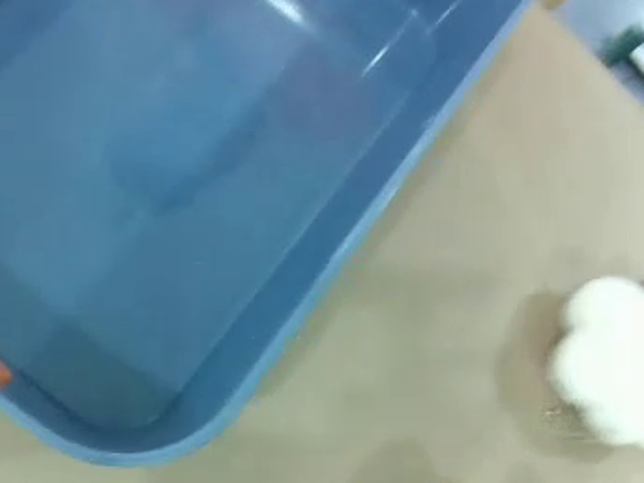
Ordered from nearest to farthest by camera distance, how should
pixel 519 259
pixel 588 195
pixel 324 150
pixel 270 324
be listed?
pixel 270 324, pixel 324 150, pixel 519 259, pixel 588 195

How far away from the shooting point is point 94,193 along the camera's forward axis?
27.5cm

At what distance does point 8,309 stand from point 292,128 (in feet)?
0.487

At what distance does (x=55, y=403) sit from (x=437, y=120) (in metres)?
0.173

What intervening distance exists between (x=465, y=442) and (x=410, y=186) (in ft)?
0.413

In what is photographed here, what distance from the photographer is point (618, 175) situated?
1.259 feet

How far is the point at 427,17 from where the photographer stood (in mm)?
334

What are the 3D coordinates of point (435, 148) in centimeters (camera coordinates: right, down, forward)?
(5.8, -4.8, 34.3)

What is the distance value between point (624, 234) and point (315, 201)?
0.637 feet

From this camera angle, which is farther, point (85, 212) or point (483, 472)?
point (483, 472)

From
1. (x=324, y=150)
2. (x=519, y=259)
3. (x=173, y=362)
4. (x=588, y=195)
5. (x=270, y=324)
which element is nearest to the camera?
(x=270, y=324)

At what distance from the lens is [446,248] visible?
1.087ft

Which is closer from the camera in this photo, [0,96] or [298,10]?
[0,96]

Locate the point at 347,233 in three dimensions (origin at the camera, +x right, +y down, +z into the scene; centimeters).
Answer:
(0.8, -0.3, 21.1)

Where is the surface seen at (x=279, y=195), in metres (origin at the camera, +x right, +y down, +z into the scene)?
(-0.018, -0.020, 0.298)

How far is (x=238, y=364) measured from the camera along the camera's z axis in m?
0.212

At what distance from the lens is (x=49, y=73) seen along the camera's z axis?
281mm

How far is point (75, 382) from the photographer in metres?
0.253

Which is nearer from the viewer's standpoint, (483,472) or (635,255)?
(483,472)

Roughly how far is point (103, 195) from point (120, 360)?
7.0cm

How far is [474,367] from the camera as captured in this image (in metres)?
0.321

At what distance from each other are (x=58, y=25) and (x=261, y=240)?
13.8 cm

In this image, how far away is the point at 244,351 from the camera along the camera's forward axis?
218 millimetres
